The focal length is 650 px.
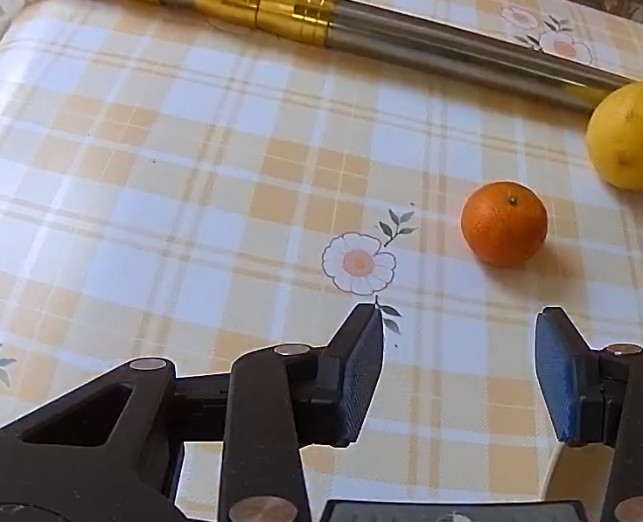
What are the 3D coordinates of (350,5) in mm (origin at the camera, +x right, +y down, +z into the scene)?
(13, -137, 336)

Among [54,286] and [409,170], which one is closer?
[54,286]

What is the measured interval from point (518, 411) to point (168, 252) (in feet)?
0.500

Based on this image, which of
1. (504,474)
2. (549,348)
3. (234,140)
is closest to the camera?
(549,348)

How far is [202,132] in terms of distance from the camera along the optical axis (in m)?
0.305

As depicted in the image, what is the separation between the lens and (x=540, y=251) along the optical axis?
29.2 cm

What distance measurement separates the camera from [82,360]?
23.2 centimetres

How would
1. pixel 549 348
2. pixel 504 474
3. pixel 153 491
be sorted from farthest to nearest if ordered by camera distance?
1. pixel 504 474
2. pixel 549 348
3. pixel 153 491

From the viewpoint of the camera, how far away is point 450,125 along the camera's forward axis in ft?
1.089

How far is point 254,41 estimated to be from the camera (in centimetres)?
34.7

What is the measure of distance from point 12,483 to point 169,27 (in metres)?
0.319

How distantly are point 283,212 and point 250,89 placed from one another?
0.080 m

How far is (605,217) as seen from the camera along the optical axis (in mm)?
309

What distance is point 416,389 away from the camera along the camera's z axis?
0.246m

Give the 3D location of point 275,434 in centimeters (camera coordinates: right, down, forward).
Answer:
(-0.7, 2.2, 8.3)

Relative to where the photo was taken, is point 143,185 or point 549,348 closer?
point 549,348

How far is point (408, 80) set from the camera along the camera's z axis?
0.347m

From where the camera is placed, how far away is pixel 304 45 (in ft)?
1.147

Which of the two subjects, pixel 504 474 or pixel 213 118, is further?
pixel 213 118

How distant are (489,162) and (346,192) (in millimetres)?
79

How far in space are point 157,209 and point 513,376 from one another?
6.40 inches

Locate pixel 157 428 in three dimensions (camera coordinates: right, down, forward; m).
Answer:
(-0.023, 0.023, 0.087)

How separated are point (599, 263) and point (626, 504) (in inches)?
9.95
